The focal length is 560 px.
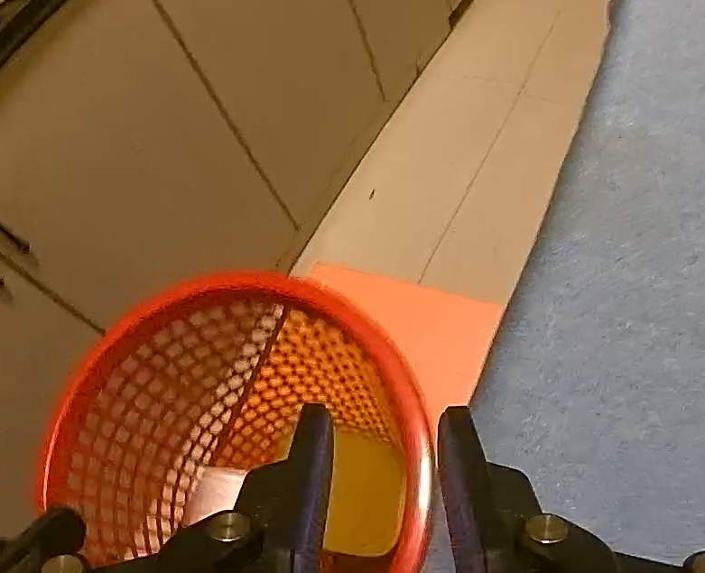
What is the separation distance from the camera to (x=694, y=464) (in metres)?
0.175

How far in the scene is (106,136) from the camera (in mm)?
672

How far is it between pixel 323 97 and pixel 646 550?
1.024 m

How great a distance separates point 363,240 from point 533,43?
0.734m

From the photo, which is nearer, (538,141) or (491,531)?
(491,531)

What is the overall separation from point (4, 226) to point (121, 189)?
192mm

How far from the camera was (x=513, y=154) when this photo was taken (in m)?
1.170

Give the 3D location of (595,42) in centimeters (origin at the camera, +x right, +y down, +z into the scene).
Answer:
(64.1, -64.9, 126.8)

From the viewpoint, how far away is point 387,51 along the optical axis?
1193mm

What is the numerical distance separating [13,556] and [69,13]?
0.636 m

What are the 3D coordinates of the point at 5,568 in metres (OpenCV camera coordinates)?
(-0.102, 0.082, 0.122)

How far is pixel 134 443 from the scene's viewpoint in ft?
0.985

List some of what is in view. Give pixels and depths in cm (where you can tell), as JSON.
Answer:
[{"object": "orange mat", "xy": [417, 322], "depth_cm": 43.3}, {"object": "yellow container", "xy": [364, 498]}]

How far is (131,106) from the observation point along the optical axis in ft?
2.262

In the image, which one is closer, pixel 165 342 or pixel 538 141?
pixel 165 342

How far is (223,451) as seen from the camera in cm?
35.3

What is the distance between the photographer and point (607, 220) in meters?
0.234
